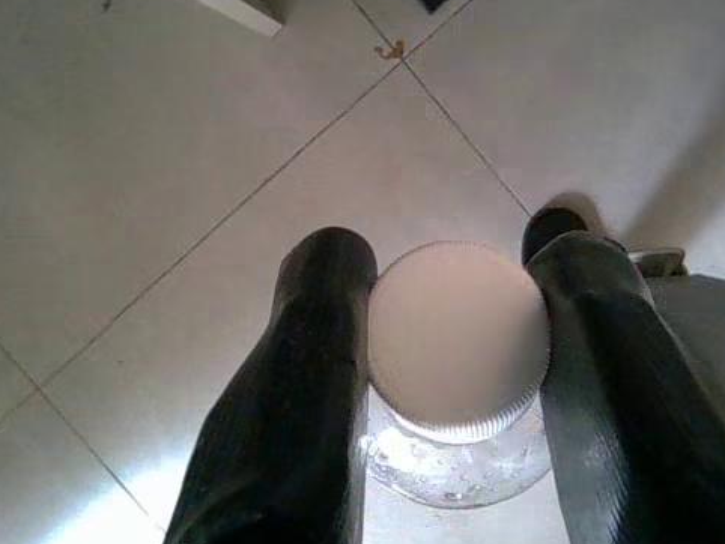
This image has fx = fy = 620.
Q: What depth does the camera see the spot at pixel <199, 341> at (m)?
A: Approx. 0.696 m
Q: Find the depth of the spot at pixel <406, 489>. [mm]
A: Approx. 110 mm
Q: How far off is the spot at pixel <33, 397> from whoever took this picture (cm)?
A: Approx. 75.8 cm
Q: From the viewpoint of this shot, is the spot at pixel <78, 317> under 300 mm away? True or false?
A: False
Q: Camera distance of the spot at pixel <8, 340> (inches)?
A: Approx. 29.5 in
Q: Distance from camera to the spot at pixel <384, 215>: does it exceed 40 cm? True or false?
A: True
